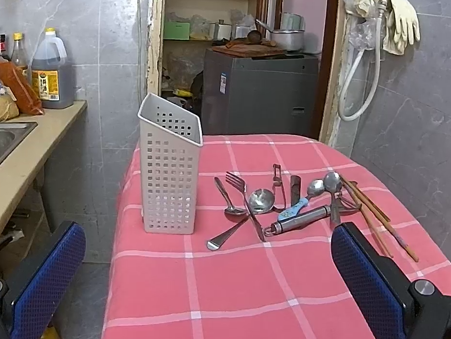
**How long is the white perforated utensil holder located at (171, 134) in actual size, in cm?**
~19.3 centimetres.

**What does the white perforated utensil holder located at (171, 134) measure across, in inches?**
~2.8 inches.

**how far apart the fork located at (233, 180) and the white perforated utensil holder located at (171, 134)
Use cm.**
~24.4 centimetres.

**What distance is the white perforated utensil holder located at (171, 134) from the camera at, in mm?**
~340 millimetres.

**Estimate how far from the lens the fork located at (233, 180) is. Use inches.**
~21.7 inches.

